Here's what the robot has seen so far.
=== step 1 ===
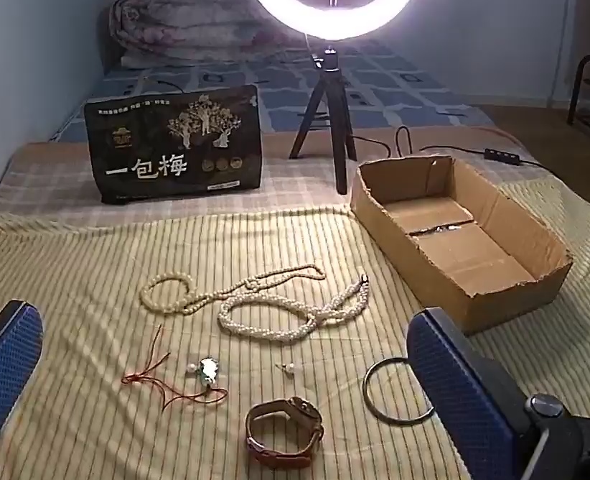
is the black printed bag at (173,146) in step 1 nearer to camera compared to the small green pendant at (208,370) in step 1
no
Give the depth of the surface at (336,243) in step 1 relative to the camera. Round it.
approximately 21 in
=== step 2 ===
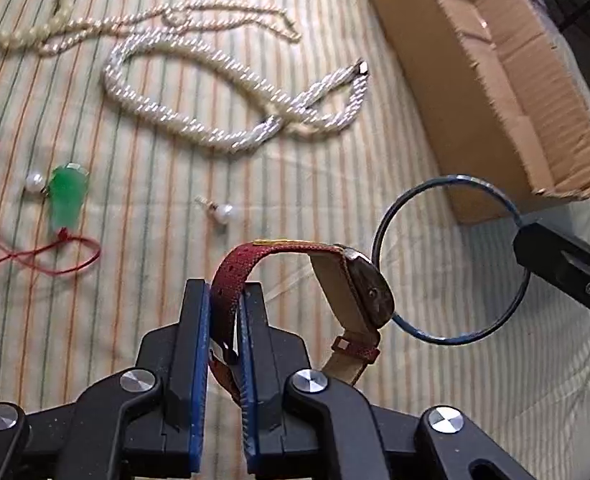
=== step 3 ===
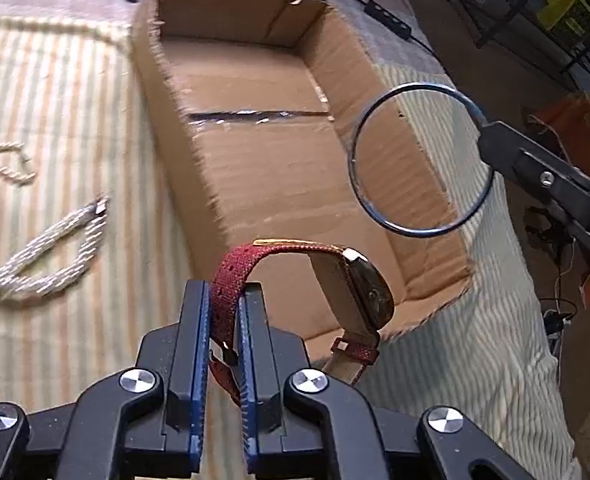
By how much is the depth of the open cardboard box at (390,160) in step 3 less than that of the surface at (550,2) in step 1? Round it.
57 in
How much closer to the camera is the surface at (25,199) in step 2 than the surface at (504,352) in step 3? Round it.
8 in
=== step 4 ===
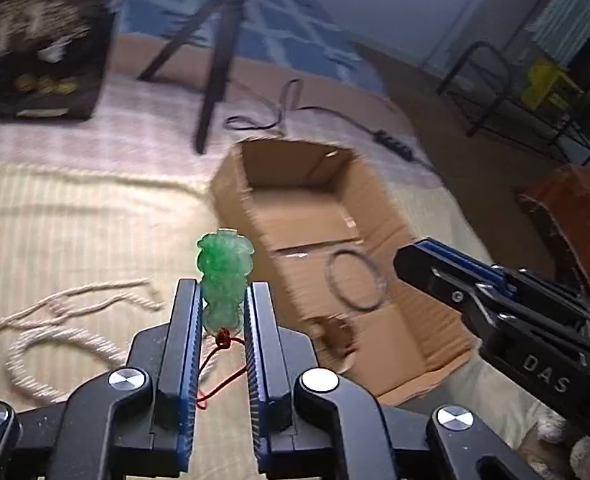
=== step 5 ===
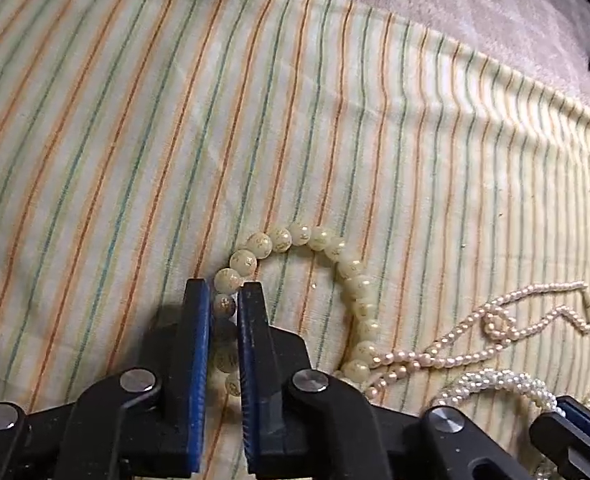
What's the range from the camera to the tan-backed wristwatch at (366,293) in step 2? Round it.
approximately 5 in
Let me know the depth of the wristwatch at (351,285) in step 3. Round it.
approximately 5 in
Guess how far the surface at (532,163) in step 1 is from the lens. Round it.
approximately 29 in
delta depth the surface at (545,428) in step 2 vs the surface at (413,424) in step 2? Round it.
approximately 8 in
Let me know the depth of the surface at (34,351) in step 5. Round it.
approximately 4 in
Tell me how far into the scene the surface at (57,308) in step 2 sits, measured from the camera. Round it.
approximately 6 in
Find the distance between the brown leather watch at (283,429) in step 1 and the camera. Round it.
approximately 13 in
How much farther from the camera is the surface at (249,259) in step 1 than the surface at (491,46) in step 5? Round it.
11 in
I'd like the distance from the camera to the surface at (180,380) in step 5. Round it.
approximately 3 in
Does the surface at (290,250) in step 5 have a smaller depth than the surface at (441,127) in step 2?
yes
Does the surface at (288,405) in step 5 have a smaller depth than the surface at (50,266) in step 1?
yes
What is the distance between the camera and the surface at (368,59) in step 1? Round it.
approximately 55 in
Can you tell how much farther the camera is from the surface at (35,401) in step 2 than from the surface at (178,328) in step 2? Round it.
approximately 2 in
